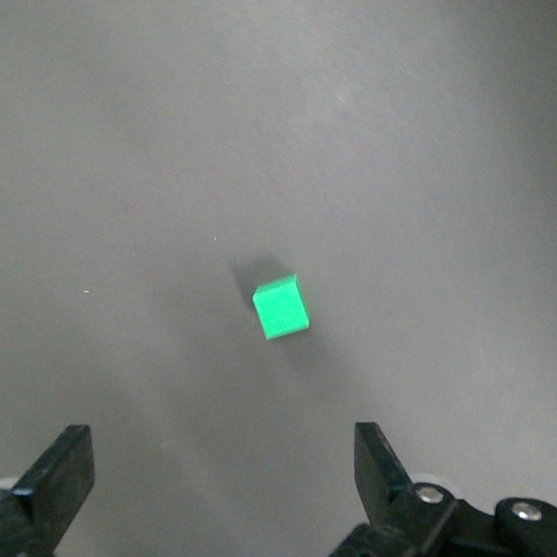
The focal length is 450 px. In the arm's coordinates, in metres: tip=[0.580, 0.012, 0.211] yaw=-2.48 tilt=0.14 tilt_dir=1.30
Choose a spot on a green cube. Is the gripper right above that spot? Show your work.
Green cube: at (279, 298)
Where the gripper would land: (268, 321)
Gap right in the picture ≈ 0.008 m
Gap up in the picture ≈ 0.019 m
Picture right, in the arm's axes = (cos(yaw), sin(yaw)) = (cos(-2.48), sin(-2.48)) = (-0.789, -0.614)
Picture up, in the arm's axes = (-sin(yaw), cos(yaw)) = (0.614, -0.789)
Move = gap right * picture right + gap up * picture up = 0.008 * (-0.789, -0.614) + 0.019 * (0.614, -0.789) = (0.005, -0.020) m
Target = tip + move = (0.580, 0.012) + (0.005, -0.020) = (0.585, -0.008) m
Distance to move = sqrt(0.005^2 + (-0.020)^2) = 0.021 m
Lined up (within 0.02 m)? 0.021 >= 0.02, so no
